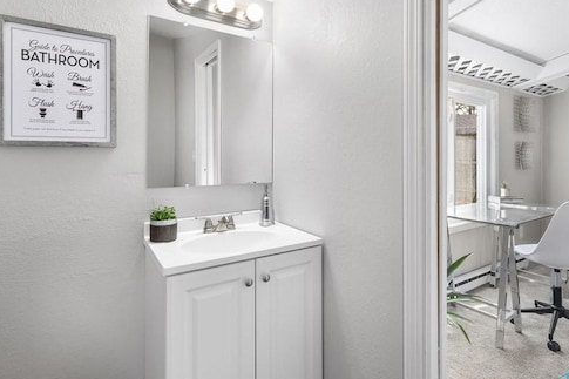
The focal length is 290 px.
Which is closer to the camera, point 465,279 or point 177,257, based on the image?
point 177,257

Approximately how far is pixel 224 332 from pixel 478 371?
1429 millimetres

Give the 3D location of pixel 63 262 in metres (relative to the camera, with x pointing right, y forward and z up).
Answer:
(-0.94, 1.39, -0.30)

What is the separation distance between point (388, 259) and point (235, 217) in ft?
3.17

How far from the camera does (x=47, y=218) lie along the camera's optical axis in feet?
4.43

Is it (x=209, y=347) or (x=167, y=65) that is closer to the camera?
(x=209, y=347)

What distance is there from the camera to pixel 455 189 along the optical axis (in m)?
2.36

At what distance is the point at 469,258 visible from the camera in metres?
2.48

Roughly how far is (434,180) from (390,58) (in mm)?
445

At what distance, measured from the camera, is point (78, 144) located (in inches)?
53.5

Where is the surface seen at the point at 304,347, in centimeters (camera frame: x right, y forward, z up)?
(10, 132, -69)

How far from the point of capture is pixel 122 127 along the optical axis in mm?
1449

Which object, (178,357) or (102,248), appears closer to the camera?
(178,357)

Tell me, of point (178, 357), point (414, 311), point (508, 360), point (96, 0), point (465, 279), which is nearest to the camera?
point (414, 311)

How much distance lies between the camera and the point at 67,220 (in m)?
1.38

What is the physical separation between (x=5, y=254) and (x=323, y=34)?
1599 millimetres

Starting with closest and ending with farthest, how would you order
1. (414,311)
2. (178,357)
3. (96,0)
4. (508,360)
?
1. (414,311)
2. (178,357)
3. (96,0)
4. (508,360)

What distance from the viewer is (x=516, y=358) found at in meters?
1.61

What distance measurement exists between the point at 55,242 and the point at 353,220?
4.18ft

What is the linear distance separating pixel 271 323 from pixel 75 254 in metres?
0.92

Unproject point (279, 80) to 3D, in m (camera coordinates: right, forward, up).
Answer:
(-0.02, 1.62, 0.63)

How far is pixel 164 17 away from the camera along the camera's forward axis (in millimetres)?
1489

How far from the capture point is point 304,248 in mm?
1300
